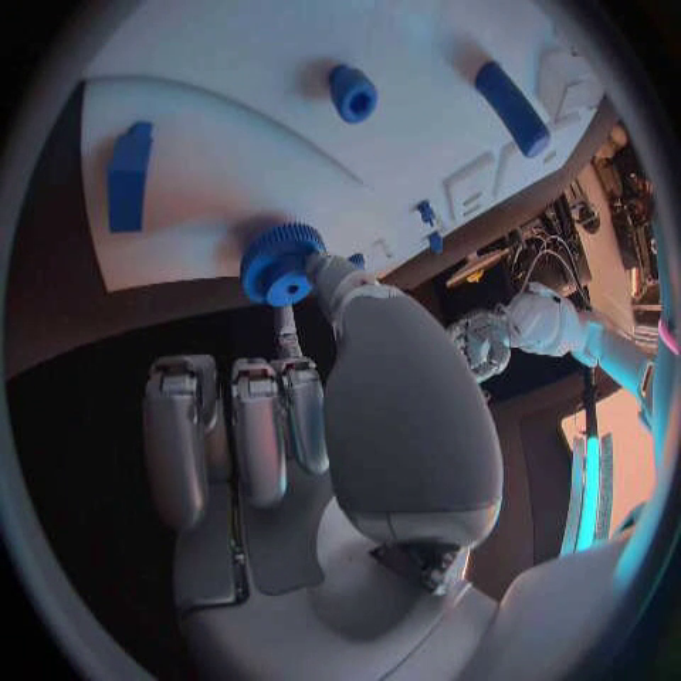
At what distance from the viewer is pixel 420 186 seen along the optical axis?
13.2 centimetres

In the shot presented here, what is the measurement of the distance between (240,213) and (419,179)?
0.432 ft

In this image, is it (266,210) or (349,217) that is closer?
(266,210)

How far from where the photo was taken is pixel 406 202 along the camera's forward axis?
14.9 centimetres

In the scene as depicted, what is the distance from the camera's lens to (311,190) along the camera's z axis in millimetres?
101

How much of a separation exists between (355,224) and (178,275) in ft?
0.477

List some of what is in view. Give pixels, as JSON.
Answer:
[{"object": "blue toothed gear", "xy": [283, 264]}]

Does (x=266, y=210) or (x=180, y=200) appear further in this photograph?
(x=266, y=210)

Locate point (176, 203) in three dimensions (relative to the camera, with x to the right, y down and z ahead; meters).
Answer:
(-0.074, -0.051, 0.062)

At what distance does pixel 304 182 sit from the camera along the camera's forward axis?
0.093 meters

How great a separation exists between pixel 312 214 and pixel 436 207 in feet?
0.478

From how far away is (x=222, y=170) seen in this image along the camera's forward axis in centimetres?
6.3

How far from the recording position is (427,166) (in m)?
0.109

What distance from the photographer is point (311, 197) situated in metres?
0.106

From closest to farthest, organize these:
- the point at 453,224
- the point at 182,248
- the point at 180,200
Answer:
1. the point at 180,200
2. the point at 182,248
3. the point at 453,224

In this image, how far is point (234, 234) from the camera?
0.342 ft

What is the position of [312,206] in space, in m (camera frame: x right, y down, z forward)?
(-0.015, -0.071, 0.114)

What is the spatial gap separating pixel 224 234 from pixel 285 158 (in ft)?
0.179
